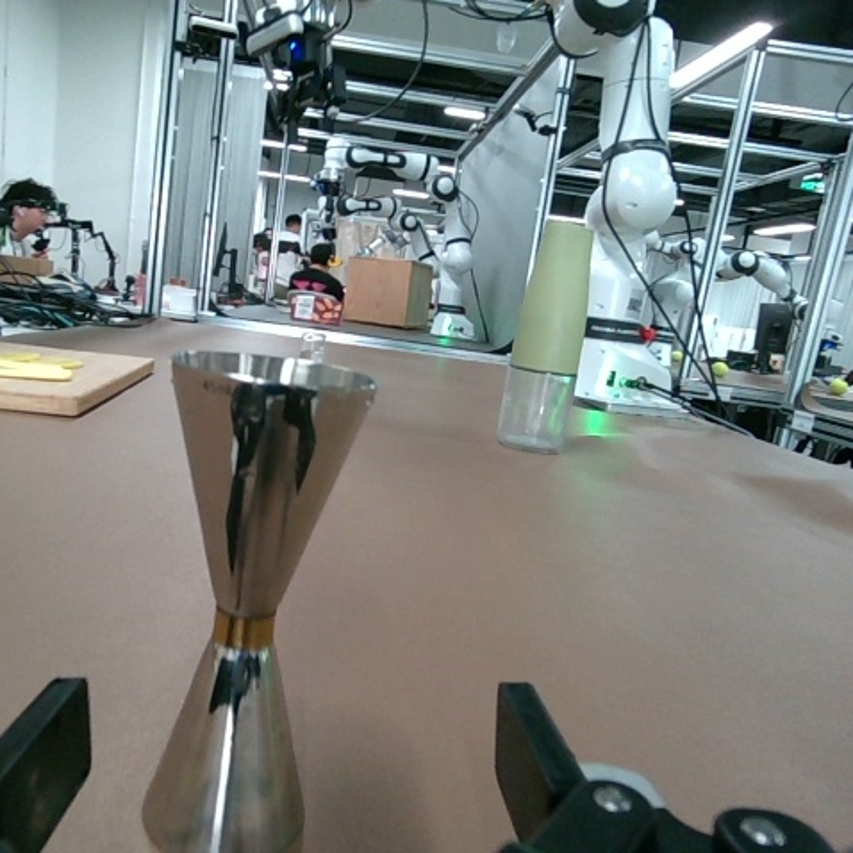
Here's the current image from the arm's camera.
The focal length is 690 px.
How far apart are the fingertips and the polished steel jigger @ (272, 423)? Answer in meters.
around 0.068 m
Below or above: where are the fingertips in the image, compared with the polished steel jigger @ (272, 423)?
below
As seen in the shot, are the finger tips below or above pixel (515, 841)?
above
